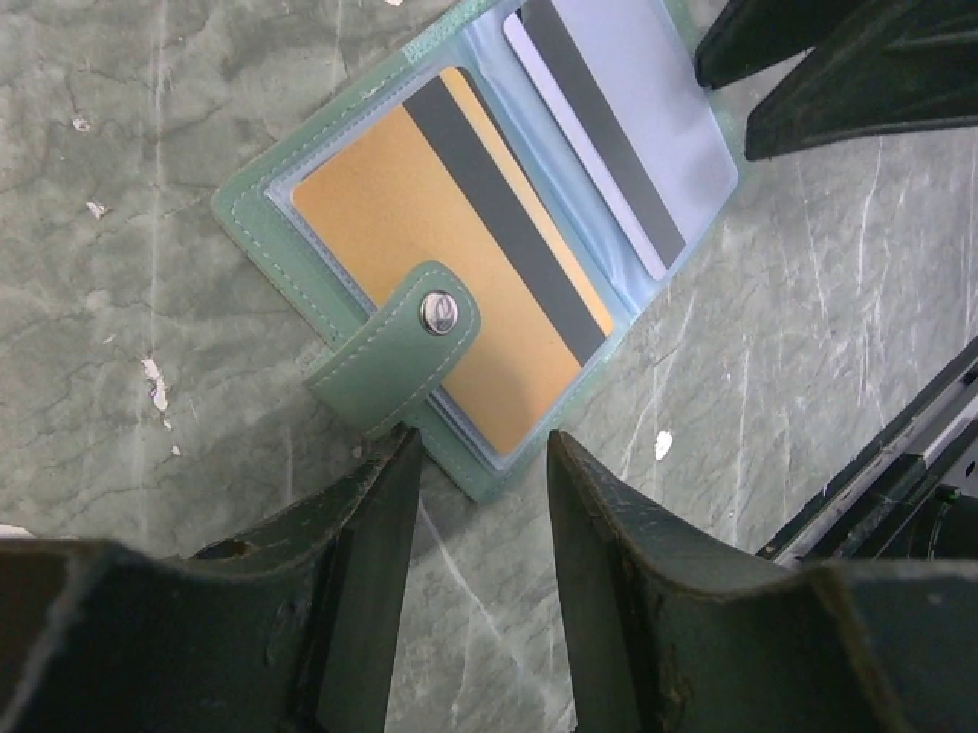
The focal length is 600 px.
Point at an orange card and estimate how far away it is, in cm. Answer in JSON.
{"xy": [384, 229], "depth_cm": 13.8}
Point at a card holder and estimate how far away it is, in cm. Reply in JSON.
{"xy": [246, 206], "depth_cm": 12.7}
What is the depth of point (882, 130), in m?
0.154
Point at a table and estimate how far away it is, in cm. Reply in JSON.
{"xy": [124, 384], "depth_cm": 11.7}
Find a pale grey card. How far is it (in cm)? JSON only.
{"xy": [634, 107], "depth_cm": 17.4}
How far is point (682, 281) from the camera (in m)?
0.209
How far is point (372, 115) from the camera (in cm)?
13.7
